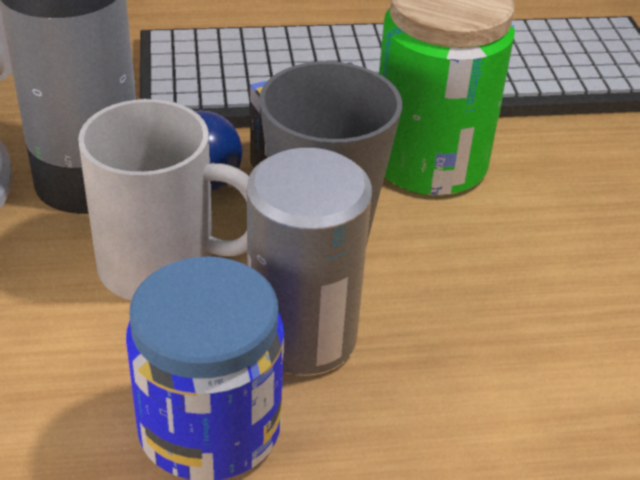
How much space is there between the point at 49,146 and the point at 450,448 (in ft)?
1.04

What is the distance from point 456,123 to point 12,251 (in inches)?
11.96

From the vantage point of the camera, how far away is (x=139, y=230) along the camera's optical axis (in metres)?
0.59

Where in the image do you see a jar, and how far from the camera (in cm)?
(445,89), 65.2 cm

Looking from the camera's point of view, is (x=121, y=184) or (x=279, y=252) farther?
(x=121, y=184)

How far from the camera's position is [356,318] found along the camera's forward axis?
1.908 feet

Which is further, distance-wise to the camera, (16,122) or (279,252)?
(16,122)

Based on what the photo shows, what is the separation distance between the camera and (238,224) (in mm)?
687

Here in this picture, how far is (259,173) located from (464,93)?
186mm

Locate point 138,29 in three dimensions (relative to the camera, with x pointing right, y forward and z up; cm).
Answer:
(-15.7, 87.1, 18.2)

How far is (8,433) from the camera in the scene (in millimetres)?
550

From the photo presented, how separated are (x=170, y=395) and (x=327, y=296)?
0.350 ft

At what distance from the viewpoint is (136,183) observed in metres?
0.56

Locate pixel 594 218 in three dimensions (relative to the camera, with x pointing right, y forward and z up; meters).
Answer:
(0.193, 0.708, 0.015)

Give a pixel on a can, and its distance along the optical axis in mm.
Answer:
(311, 251), 519 mm

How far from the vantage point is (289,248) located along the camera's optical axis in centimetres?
52.0

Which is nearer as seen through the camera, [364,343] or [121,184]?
[121,184]

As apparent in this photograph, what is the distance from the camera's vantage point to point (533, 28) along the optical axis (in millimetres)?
868

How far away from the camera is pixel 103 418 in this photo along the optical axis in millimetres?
561
